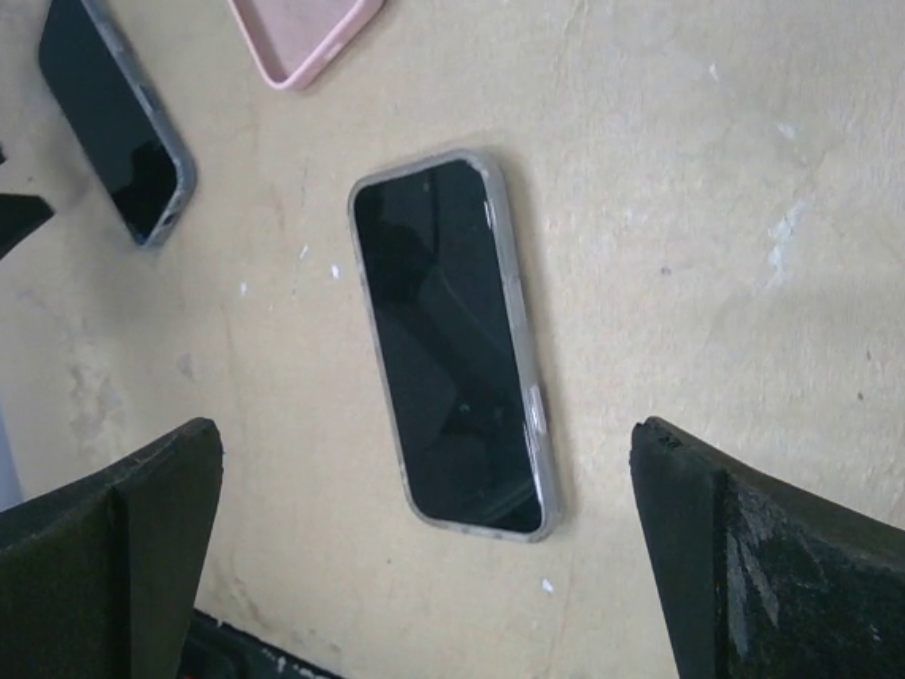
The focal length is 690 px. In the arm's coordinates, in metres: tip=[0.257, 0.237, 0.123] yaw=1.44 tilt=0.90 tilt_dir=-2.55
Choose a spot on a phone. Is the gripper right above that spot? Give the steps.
Phone: at (432, 207)
Going straight down, the gripper lands at: (642, 340)
Gap right in the picture: about -0.079 m
Gap up in the picture: about 0.042 m
Picture right, in the arm's axes = (cos(yaw), sin(yaw)) = (cos(1.44), sin(1.44)) = (0.130, 0.991)
Picture up, in the arm's axes = (-sin(yaw), cos(yaw)) = (-0.991, 0.130)
Move = gap right * picture right + gap up * picture up = -0.079 * (0.130, 0.991) + 0.042 * (-0.991, 0.130) = (-0.052, -0.073) m
Target = tip + move = (0.257, 0.237) + (-0.052, -0.073) = (0.205, 0.164) m
Distance to move = sqrt((-0.052)^2 + (-0.073)^2) = 0.090 m
Lined up (within 0.02 m)? 0.090 >= 0.02, so no
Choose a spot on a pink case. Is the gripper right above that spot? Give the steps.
Pink case: at (300, 8)
Going straight down, the gripper lands at: (642, 340)
Gap right in the picture: about -0.155 m
Gap up in the picture: about 0.122 m
Picture right, in the arm's axes = (cos(yaw), sin(yaw)) = (cos(1.44), sin(1.44)) = (0.130, 0.991)
Picture up, in the arm's axes = (-sin(yaw), cos(yaw)) = (-0.991, 0.130)
Move = gap right * picture right + gap up * picture up = -0.155 * (0.130, 0.991) + 0.122 * (-0.991, 0.130) = (-0.141, -0.138) m
Target = tip + move = (0.257, 0.237) + (-0.141, -0.138) = (0.116, 0.099) m
Distance to move = sqrt((-0.141)^2 + (-0.138)^2) = 0.197 m
Lined up (within 0.02 m)? 0.197 >= 0.02, so no
